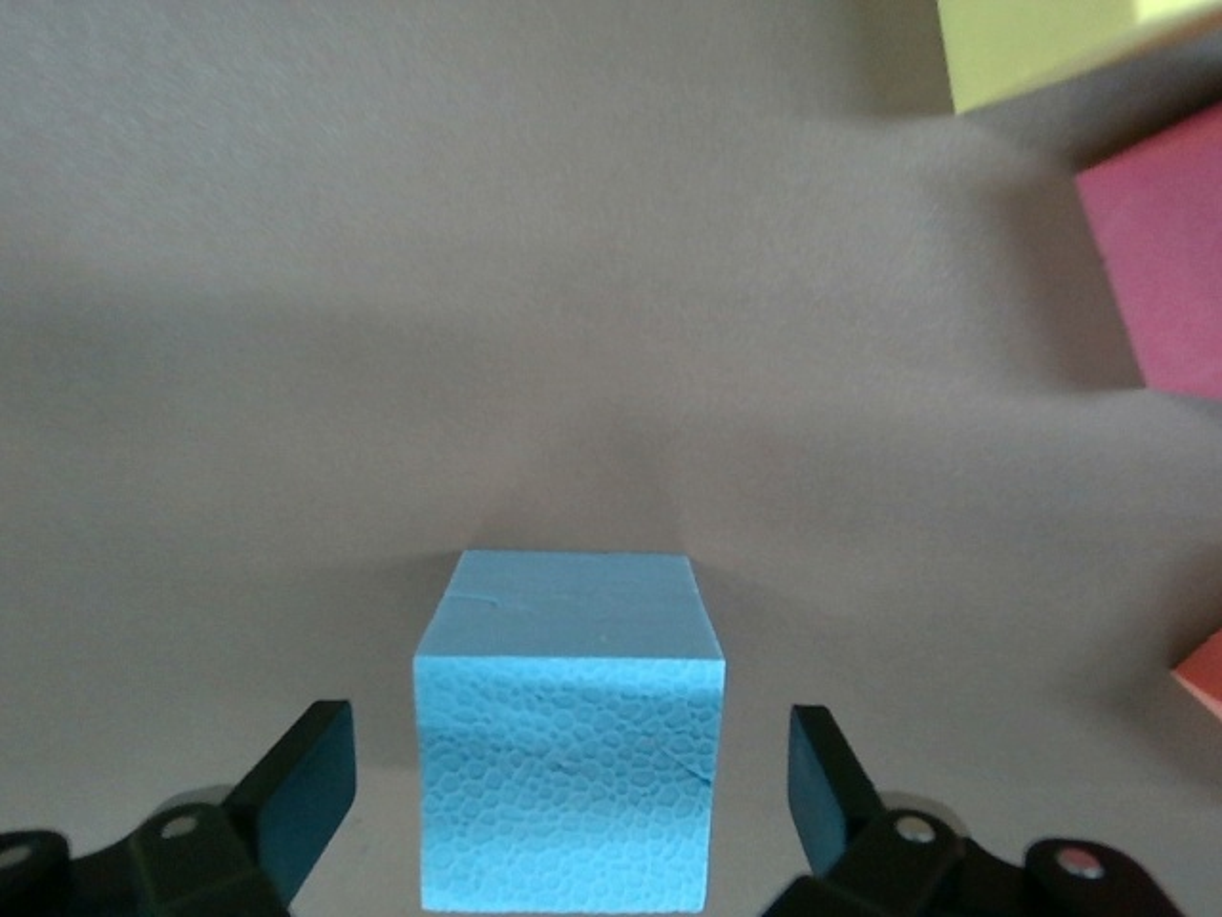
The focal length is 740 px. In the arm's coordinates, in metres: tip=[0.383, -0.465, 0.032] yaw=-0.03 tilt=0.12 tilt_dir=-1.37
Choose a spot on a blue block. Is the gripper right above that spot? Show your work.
Blue block: at (571, 746)
Going straight down, the gripper lands at: (570, 746)
Error right in the image ≈ 0.002 m
Error up in the image ≈ 0.015 m
Image right, in the arm's axes = (cos(yaw), sin(yaw)) = (cos(-0.03), sin(-0.03)) = (1.000, -0.030)
Image up, in the arm's axes = (-sin(yaw), cos(yaw)) = (0.030, 1.000)
Move = error right × image right + error up × image up = 0.002 × (1.000, -0.030) + 0.015 × (0.030, 1.000) = (0.002, 0.015) m
Target = tip + move = (0.383, -0.465) + (0.002, 0.015) = (0.385, -0.450) m
Distance to move = √(0.002² + 0.015²) = 0.015 m
Lined up (within 0.02 m)? 0.015 < 0.02, so yes
